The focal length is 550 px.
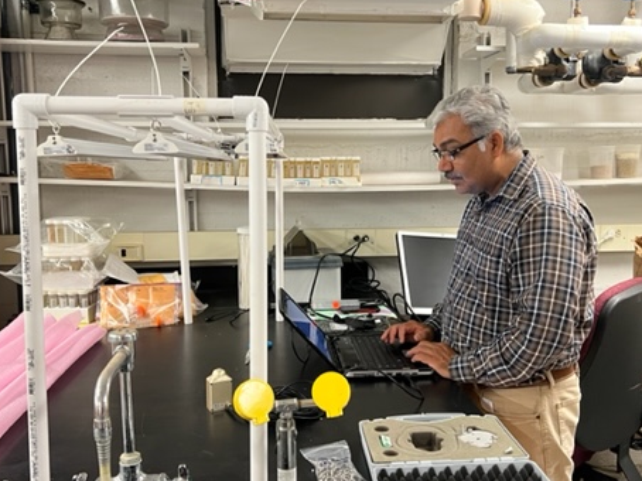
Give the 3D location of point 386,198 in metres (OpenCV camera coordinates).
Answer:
(0.36, -0.23, 2.98)

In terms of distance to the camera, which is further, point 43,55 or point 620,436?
point 43,55

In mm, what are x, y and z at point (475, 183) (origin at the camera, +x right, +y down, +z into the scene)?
(427, -158, 1492)

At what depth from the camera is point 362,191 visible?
9.35 ft

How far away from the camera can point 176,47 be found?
2.53 meters

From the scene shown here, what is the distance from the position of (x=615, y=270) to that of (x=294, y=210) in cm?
190

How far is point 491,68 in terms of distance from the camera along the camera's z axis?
9.56 feet

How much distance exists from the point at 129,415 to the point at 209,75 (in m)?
2.23

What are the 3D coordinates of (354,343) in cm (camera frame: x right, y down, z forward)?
(10, 32, 170)

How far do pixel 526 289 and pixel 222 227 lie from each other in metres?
1.95

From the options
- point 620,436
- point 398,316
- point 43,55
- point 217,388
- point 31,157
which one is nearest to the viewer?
point 31,157

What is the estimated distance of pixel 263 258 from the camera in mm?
815

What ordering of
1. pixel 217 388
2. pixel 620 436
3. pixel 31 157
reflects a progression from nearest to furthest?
pixel 31 157 → pixel 217 388 → pixel 620 436

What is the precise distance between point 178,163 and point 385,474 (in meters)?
1.41

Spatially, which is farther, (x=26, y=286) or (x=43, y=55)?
(x=43, y=55)

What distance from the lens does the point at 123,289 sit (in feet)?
6.38

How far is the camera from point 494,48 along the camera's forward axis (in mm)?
2650

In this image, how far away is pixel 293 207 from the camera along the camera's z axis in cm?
295

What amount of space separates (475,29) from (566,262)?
192 centimetres

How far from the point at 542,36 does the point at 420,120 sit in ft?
2.47

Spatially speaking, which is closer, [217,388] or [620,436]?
[217,388]

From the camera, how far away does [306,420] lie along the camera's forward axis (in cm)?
119

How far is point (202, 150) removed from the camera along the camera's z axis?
4.11ft
